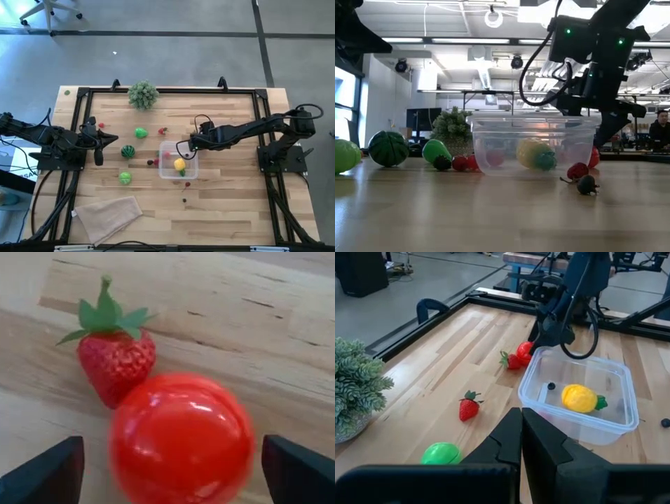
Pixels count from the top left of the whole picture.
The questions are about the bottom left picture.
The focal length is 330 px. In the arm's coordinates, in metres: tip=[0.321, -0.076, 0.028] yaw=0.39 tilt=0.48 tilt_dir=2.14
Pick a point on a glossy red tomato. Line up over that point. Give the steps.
Glossy red tomato: pixel (181, 446)
Where the gripper would land: (177, 448)
Error right in the image ≈ 0.001 m
Error up in the image ≈ 0.002 m
Image right, in the arm's axes = (cos(yaw), sin(yaw)) = (cos(0.39), sin(0.39)) = (0.925, 0.380)
Image up, in the arm's axes = (-sin(yaw), cos(yaw)) = (-0.380, 0.925)
Move = error right * image right + error up * image up = 0.001 * (0.925, 0.380) + 0.002 * (-0.380, 0.925) = (0.000, 0.002) m
New position = tip + move = (0.321, -0.076) + (0.000, 0.002) = (0.321, -0.074) m
Distance to move = sqrt(0.000^2 + 0.002^2) = 0.002 m
Lined up before the move (within 0.02 m)? 0.002 < 0.02, so yes
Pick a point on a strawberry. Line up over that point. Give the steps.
Strawberry: pixel (116, 361)
Where the gripper would land: (177, 448)
Error right in the image ≈ -0.023 m
Error up in the image ≈ 0.032 m
Image right, in the arm's axes = (cos(yaw), sin(yaw)) = (cos(0.39), sin(0.39)) = (0.925, 0.380)
Image up, in the arm's axes = (-sin(yaw), cos(yaw)) = (-0.380, 0.925)
Move = error right * image right + error up * image up = -0.023 * (0.925, 0.380) + 0.032 * (-0.380, 0.925) = (-0.033, 0.021) m
New position = tip + move = (0.321, -0.076) + (-0.033, 0.021) = (0.288, -0.055) m
Distance to move = sqrt((-0.033)^2 + 0.021^2) = 0.039 m
Lined up before the move (within 0.02 m)? 0.039 >= 0.02, so no
